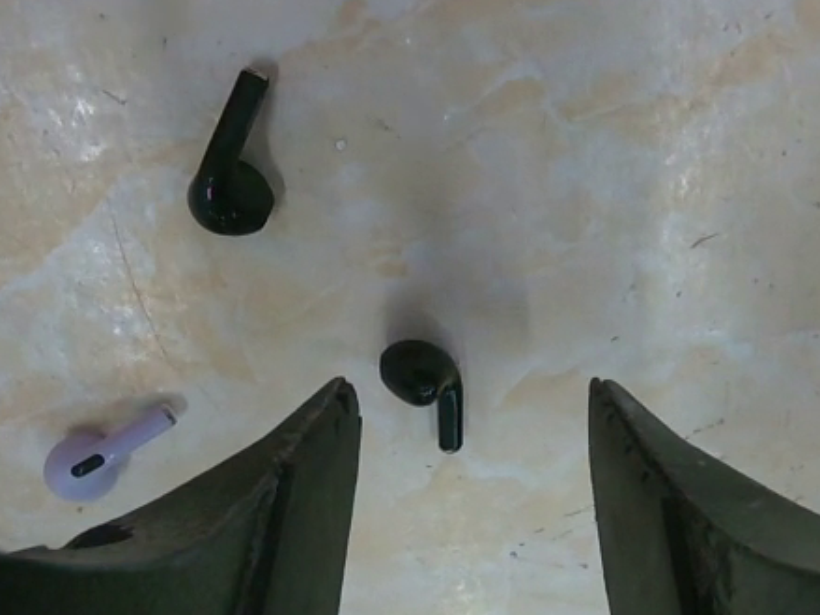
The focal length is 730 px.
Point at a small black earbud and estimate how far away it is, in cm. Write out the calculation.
Pixel: (417, 371)
Endpoints: (415, 405), (456, 369)
Span in pixels = √((456 − 415)² + (405 − 369)²) = 55 px
Real span ≈ 1.2 cm
Depth = focal length × real span / span in pixels = 730 × 1.2 / 55 = 15.9 cm
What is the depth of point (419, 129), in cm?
15.2
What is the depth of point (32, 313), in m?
0.161
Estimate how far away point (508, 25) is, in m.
0.145
